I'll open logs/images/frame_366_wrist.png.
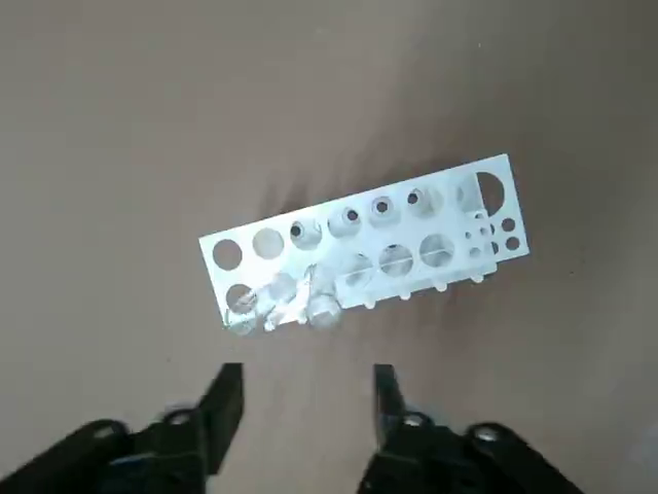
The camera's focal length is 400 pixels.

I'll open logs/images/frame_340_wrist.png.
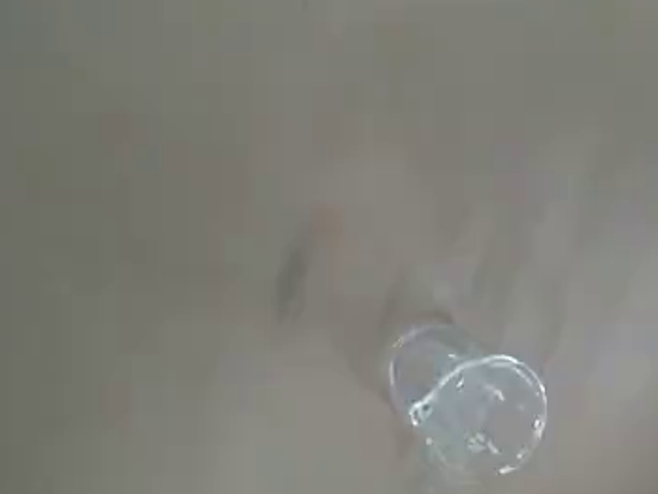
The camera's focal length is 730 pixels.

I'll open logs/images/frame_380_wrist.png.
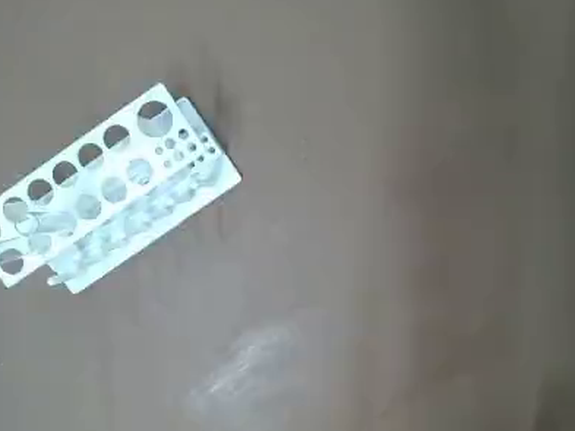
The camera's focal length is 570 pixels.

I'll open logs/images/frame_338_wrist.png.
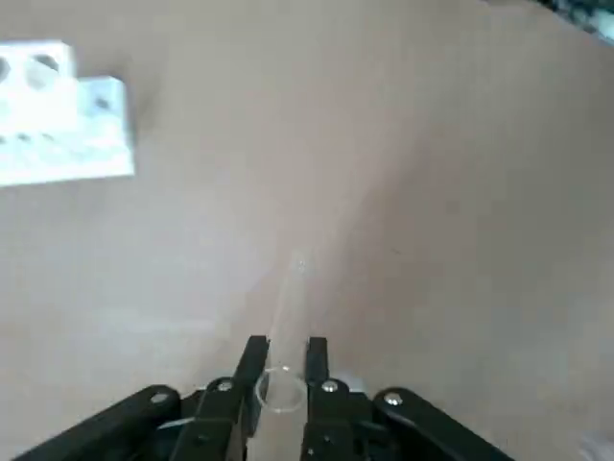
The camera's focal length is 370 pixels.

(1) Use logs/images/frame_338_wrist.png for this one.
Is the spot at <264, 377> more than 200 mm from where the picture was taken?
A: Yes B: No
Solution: B
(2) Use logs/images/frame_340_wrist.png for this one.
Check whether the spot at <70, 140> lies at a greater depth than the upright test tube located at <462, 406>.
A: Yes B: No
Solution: B
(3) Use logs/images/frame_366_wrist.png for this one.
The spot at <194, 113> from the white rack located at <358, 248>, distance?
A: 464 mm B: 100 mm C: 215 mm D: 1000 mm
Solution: C
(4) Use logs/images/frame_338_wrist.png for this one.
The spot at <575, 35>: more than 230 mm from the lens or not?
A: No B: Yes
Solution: B
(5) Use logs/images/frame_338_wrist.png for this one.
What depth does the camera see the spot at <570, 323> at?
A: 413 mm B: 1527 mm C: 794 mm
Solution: A
